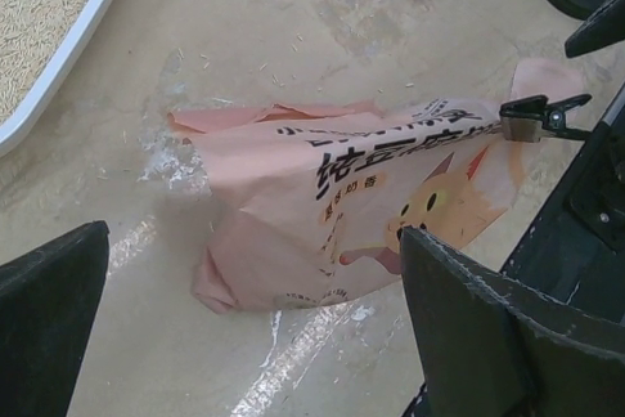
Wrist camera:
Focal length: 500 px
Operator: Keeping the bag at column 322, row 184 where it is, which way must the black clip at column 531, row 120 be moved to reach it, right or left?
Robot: left
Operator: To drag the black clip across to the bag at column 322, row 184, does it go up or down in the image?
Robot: down
